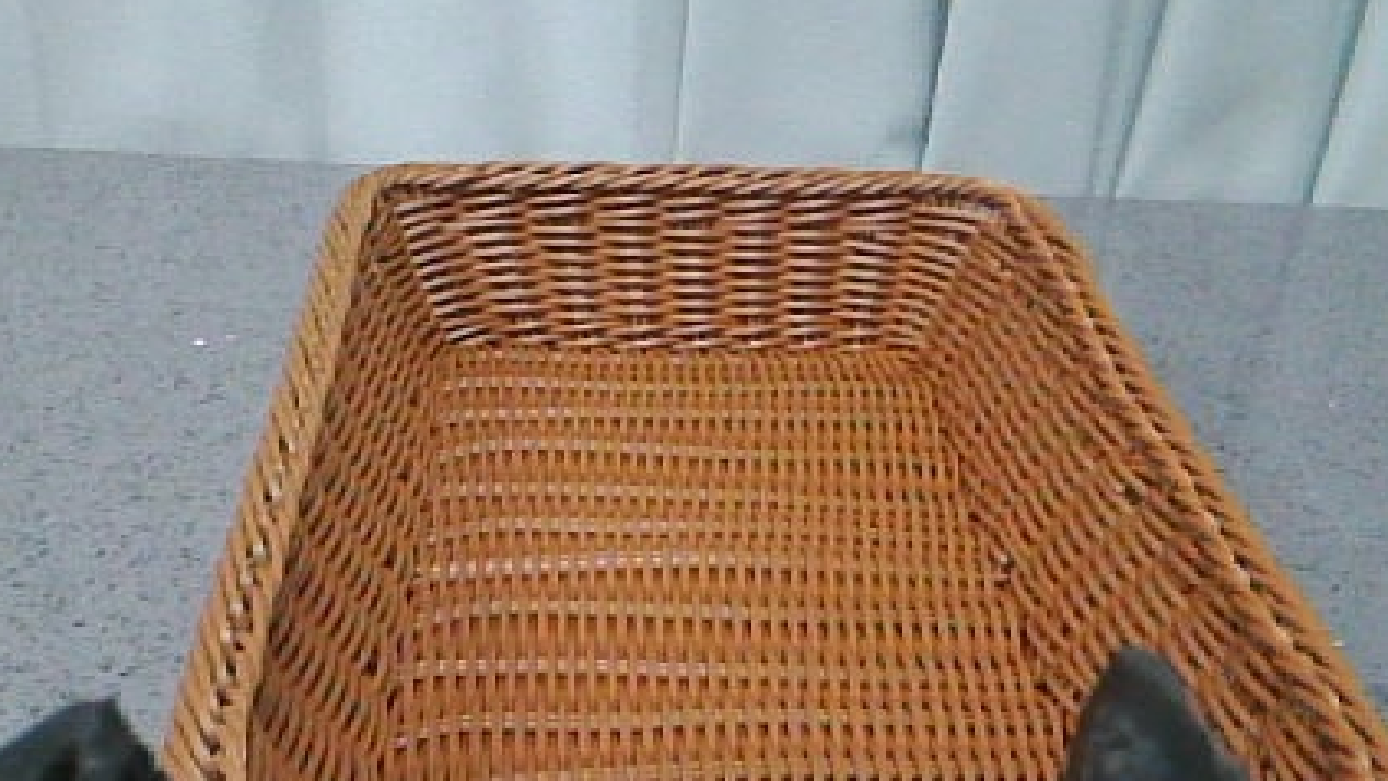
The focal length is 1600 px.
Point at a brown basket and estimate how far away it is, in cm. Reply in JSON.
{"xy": [707, 520], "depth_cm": 48.3}
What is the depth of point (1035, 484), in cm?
46.9
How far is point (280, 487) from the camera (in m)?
0.382
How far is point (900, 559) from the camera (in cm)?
47.0
